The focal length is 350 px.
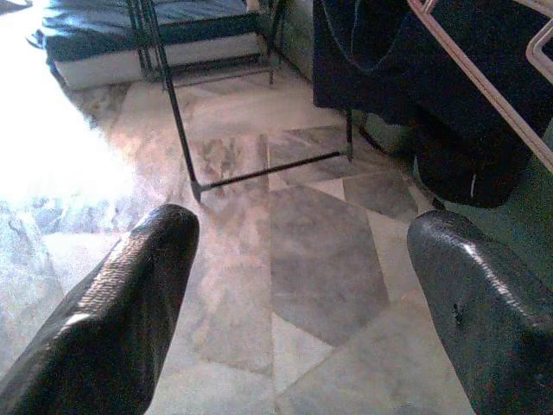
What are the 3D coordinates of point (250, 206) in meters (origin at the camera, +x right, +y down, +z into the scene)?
(-0.089, 0.000, 1.069)

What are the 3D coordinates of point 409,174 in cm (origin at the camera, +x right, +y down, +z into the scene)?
(44.7, -11.0, 121.0)

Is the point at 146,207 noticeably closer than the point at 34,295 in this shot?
No

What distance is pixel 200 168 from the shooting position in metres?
1.172

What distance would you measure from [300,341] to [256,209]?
1.356 ft

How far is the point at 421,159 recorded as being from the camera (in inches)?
32.10

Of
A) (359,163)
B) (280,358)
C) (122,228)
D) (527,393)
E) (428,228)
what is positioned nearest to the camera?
(527,393)

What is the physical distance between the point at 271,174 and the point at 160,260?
1105 millimetres

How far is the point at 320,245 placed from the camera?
98.5 cm

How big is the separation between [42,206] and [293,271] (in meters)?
0.758

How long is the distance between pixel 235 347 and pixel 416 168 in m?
0.776

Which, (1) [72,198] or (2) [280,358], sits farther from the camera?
(1) [72,198]

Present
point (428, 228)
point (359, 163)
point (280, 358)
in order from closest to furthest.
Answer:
point (428, 228), point (280, 358), point (359, 163)

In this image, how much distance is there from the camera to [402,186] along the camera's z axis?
3.832 ft

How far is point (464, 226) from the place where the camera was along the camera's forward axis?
0.271 feet

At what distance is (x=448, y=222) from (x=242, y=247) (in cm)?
89.8

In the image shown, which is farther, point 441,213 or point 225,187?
point 225,187

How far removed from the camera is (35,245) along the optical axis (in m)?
0.935

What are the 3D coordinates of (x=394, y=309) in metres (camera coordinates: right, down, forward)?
(0.286, 0.258, 0.872)

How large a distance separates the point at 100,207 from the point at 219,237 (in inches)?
14.67

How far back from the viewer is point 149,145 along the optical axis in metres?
1.242

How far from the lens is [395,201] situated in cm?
111.9

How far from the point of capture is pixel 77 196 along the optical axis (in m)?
1.062
